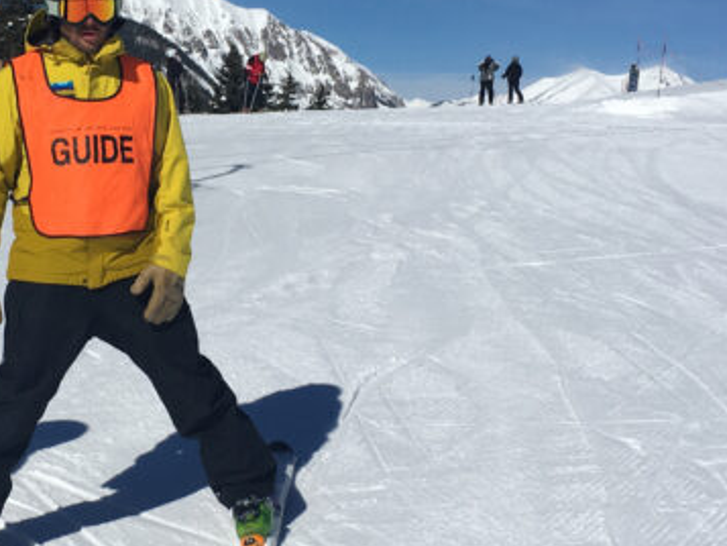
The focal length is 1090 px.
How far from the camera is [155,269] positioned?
2650mm

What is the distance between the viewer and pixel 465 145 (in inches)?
584

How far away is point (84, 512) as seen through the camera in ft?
10.7

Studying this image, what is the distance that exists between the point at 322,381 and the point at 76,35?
255 cm

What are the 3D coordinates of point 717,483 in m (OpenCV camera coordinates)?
(1.13, 0.69, 3.91)

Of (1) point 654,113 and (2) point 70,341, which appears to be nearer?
(2) point 70,341

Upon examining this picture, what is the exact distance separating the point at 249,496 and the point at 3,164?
116cm

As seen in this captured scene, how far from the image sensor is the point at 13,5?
62.4 m

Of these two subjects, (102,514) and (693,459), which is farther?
(693,459)

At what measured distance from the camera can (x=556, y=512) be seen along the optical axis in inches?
141

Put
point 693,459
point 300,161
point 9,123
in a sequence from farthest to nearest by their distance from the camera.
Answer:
1. point 300,161
2. point 693,459
3. point 9,123

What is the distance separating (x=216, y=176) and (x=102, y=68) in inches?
356

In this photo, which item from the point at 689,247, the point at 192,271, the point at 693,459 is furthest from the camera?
the point at 689,247

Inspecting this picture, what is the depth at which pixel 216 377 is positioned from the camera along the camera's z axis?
2919 millimetres

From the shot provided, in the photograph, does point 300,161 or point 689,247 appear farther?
point 300,161

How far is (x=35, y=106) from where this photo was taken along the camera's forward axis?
254 cm

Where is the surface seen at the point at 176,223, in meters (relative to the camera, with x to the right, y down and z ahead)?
(-0.47, -0.13, 2.72)

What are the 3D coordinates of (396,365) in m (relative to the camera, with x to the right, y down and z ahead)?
(0.14, 0.42, 5.15)

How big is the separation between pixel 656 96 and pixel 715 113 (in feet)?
5.13

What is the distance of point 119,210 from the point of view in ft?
8.61

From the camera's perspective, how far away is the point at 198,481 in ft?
11.8

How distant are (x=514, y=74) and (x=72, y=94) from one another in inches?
1081

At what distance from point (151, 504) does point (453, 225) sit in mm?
5993
